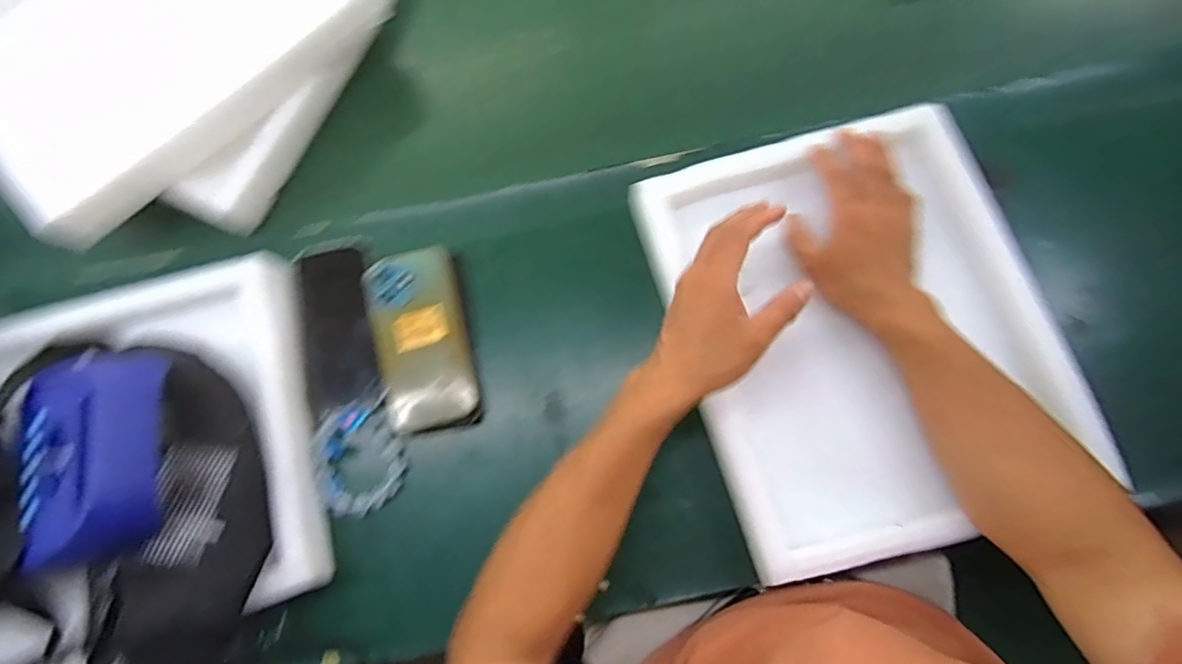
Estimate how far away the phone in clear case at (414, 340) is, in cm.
51.8
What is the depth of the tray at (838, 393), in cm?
50.6
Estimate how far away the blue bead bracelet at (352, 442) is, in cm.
49.9
